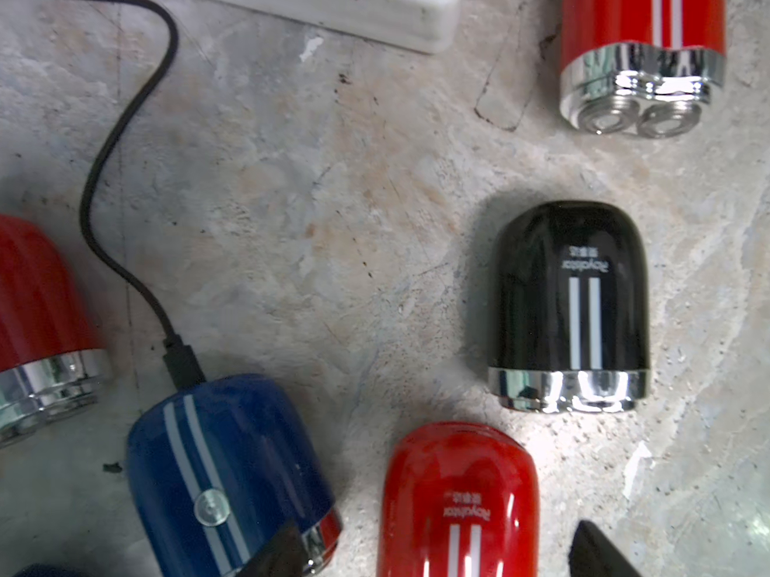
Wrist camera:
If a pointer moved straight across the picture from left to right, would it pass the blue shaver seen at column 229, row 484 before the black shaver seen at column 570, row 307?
yes
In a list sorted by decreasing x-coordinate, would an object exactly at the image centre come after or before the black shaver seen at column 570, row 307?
after
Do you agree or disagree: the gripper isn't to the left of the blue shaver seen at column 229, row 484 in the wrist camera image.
agree
